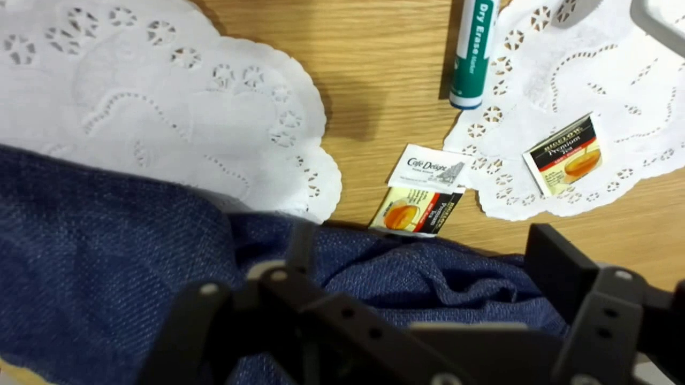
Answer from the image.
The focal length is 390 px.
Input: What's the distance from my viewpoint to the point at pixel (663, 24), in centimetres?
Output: About 19.2 cm
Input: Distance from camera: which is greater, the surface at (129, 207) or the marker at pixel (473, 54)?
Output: The surface at (129, 207)
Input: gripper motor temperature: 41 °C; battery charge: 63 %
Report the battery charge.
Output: The battery charge is 63 %.
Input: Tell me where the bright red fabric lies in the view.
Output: The fabric is dark blue rather than red, and it lies across the left and bottom of the view.
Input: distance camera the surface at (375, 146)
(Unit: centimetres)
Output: About 26.0 cm
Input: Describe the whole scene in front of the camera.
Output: A wooden surface holds lacy paper doilies, a dry erase marker, small printed packets and a bunched-up piece of dark blue fabric. Black gripper parts reach in from the bottom of the view.
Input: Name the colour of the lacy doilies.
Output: The lacy doilies are white.
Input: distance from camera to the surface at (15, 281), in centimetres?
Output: About 27.2 cm
